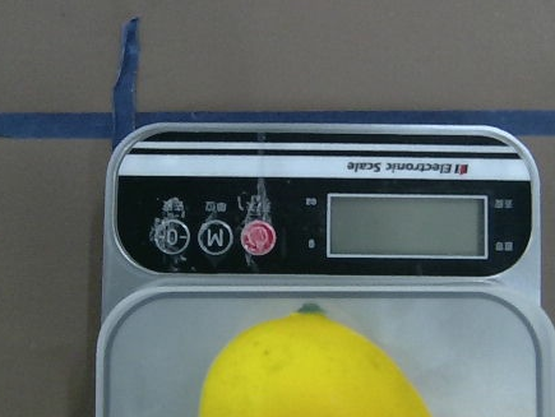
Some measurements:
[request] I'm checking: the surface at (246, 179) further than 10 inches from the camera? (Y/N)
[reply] N
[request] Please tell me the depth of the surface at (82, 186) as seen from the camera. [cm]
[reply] 22.6 centimetres
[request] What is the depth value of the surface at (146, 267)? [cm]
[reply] 20.1 centimetres
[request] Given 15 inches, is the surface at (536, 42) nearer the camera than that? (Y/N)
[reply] Y
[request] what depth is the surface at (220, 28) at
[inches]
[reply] 9.0 inches
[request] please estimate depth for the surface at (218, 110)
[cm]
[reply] 22.6 centimetres
